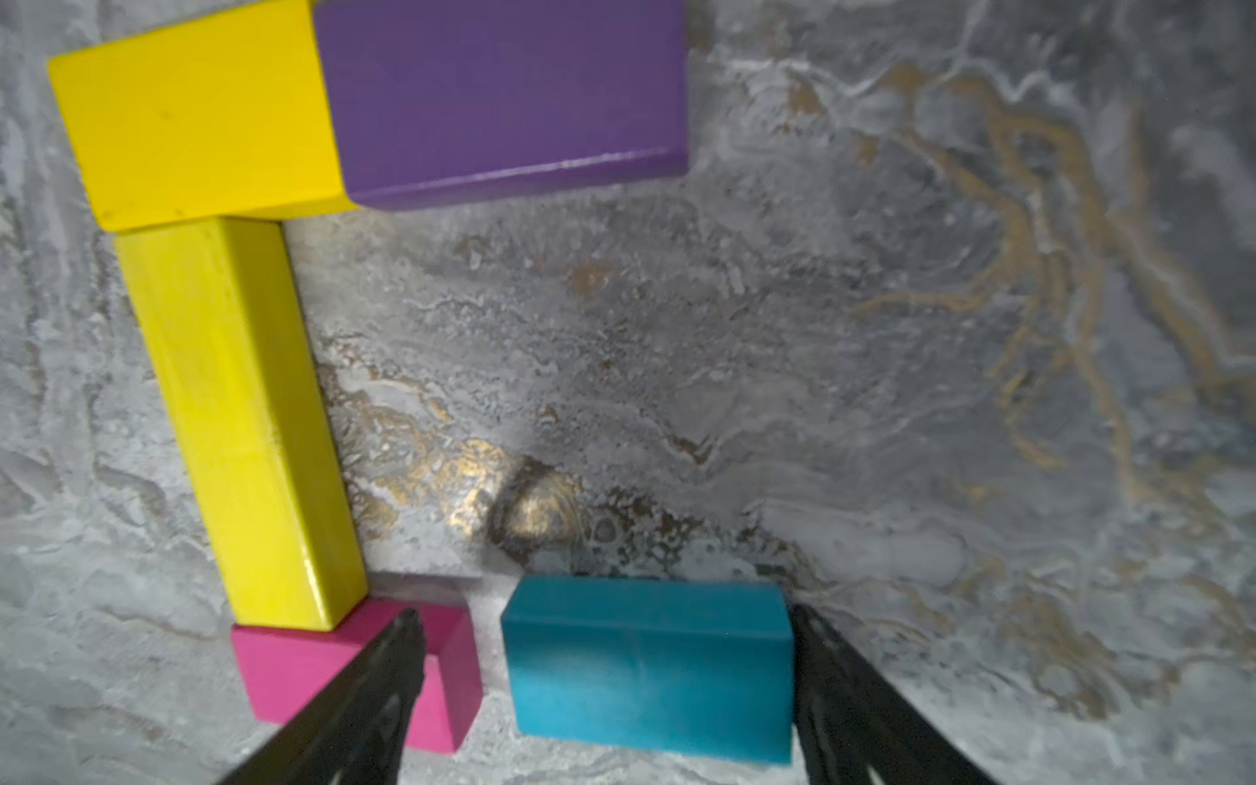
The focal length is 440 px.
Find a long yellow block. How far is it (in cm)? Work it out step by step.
Pixel: (207, 273)
Endpoints: (193, 221), (294, 627)
Size in pixels = sqrt((294 - 193)**2 + (627 - 221)**2) = 418 px
Actual size ~ 8.9 cm
Distance from the camera = focal length * actual size / size in pixels = 440 * 8.9 / 418 = 9.4 cm
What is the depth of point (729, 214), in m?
0.082
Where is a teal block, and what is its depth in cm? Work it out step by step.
Pixel: (643, 663)
Endpoints: (507, 662), (792, 675)
Size in pixels = sqrt((792 - 507)**2 + (675 - 662)**2) = 285 px
Actual size ~ 5.7 cm
Distance from the camera = focal length * actual size / size in pixels = 440 * 5.7 / 285 = 8.8 cm
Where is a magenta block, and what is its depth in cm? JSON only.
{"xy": [290, 661], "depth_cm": 11.1}
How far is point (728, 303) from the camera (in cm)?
8.5
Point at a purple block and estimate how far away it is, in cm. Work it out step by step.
Pixel: (490, 99)
Endpoints: (330, 104), (685, 104)
Size in pixels = 685 - 330 = 355 px
Actual size ~ 6.0 cm
Distance from the camera = focal length * actual size / size in pixels = 440 * 6.0 / 355 = 7.4 cm
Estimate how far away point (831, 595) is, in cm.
9.4
